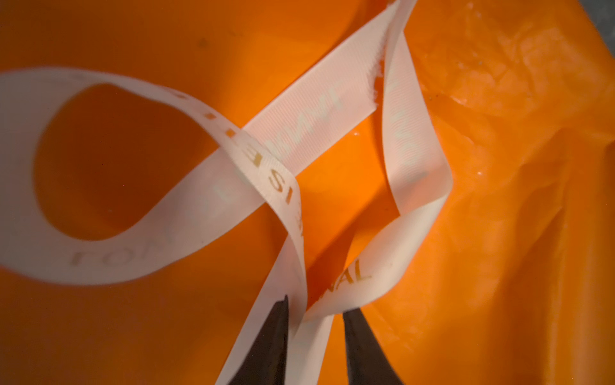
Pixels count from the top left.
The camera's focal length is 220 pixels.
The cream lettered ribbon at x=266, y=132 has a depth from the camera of 8.2 cm.
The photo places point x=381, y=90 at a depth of 8.2 cm.
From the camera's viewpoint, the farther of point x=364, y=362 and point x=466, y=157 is point x=466, y=157.
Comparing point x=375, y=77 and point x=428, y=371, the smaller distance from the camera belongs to point x=375, y=77.
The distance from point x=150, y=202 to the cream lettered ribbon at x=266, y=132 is 5.2 cm.
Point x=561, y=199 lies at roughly 9.2 cm from the camera.
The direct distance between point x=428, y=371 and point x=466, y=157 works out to 9.5 cm.
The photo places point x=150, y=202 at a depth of 8.4 cm.
